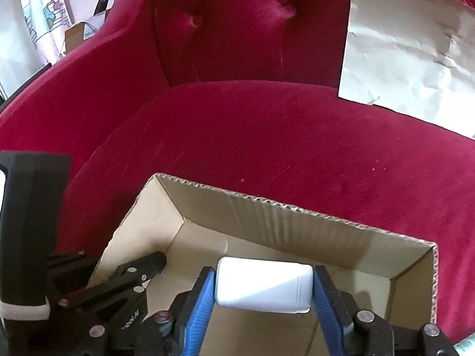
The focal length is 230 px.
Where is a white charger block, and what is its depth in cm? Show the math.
Pixel: (250, 284)
Edges: (215, 281), (312, 289)
Size in the image = sqrt((312 - 215)^2 + (289 - 281)^2) = 97 px
Physical size ≈ 4.6 cm
Distance = focal length * physical size / size in the image = 230 * 4.6 / 97 = 10.9 cm
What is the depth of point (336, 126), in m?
0.273
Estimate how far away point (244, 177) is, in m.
0.244
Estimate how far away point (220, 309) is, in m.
0.172
